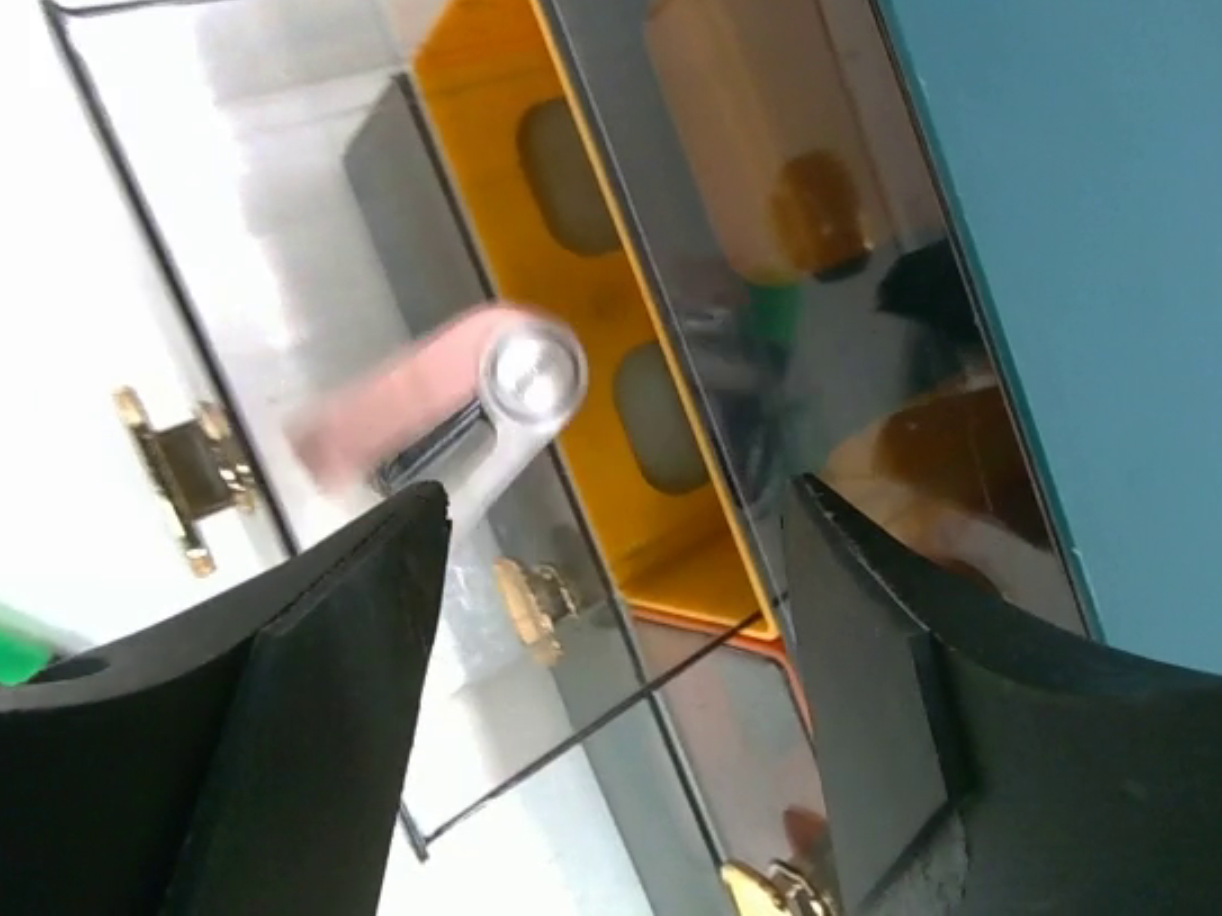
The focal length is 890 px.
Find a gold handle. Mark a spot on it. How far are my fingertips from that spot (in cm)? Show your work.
Where the fingertips would meet: pixel (614, 498), depth ≈ 14.9 cm
Gold handle: pixel (194, 460), depth ≈ 16.2 cm
Ahead = object depth − fingertip depth = 16.2 − 14.9 = 1.3 cm
Right of the fingertips ≈ -7.7 cm
Down from the fingertips ≈ -0.5 cm
Total distance = √(ahead² + right² + down²) = √(1.3² + (-7.7)² + (-0.5)²) = 7.8 cm
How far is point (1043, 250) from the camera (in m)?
0.13
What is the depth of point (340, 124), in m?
0.31
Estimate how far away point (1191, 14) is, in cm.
15.8
